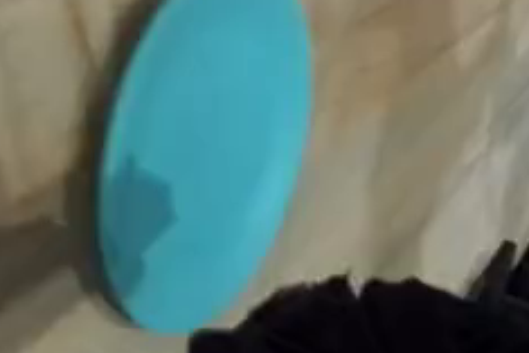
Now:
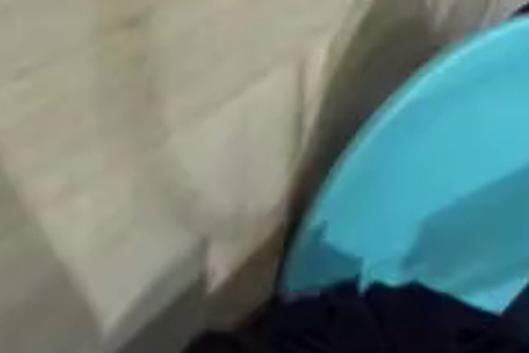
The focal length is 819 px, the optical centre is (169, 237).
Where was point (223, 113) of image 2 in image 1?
out of view
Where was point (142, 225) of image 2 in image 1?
out of view
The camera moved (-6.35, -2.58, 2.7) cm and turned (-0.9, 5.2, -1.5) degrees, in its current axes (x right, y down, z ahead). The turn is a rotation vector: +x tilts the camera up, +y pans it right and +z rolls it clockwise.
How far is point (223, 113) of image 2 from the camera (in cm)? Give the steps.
In image 1: out of view, so can't triangulate
Depth by eye ≈ 13.4 cm
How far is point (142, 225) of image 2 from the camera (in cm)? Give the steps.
In image 1: out of view, so can't triangulate
Depth by eye ≈ 12.1 cm
